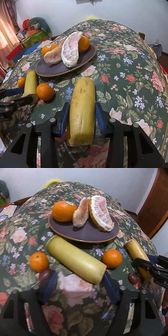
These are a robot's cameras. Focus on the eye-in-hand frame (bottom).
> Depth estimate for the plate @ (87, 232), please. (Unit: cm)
18.7
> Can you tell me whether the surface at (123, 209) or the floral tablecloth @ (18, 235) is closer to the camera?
floral tablecloth @ (18, 235)
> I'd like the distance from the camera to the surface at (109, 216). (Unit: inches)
7.5
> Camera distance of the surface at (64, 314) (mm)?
85
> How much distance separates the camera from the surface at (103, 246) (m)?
0.179
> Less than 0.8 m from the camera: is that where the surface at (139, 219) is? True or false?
False
